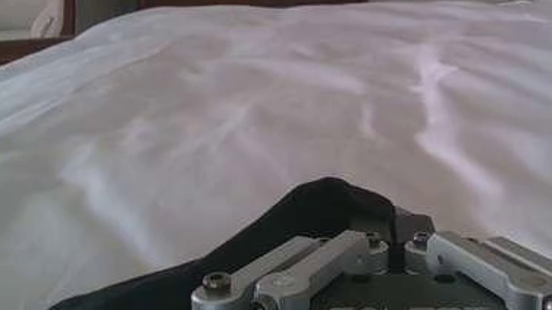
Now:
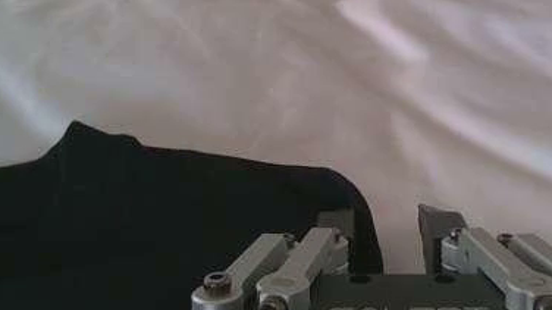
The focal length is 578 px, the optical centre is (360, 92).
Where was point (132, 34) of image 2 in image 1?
[231, 173]
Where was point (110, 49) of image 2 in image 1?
[212, 188]
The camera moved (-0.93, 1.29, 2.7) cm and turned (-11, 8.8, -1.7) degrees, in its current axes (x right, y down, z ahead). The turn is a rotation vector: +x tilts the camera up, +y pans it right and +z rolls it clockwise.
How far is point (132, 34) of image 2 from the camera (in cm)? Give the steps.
In image 1: (231, 173)
Lens distortion: small
Corrected for the turn = (231, 173) rotated by (11, -8.8, 1.7) degrees = (134, 57)
Shift in y = 57 − 34 = 23 px
Pixels from centre = 57 − 92 = -35 px
Depth = (focal length × move down − pixels from centre × move ahead) ÷ shift = (578 × 1.29 − (-35) × 2.7) ÷ 23 = (745.62 − (-94.5)) ÷ 23 = 840.12 ÷ 23 = 36.5 cm
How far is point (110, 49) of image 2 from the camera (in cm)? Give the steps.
In image 1: (212, 188)
Lens distortion: small
Corrected for the turn = (212, 188) rotated by (11, -8.8, 1.7) degrees = (114, 72)
Shift in y = 72 − 49 = 23 px
Pixels from centre = 72 − 92 = -20 px
Depth = (focal length × move down − pixels from centre × move ahead) ÷ shift = (578 × 1.29 − (-20) × 2.7) ÷ 23 = (745.62 − (-54)) ÷ 23 = 799.62 ÷ 23 = 34.8 cm
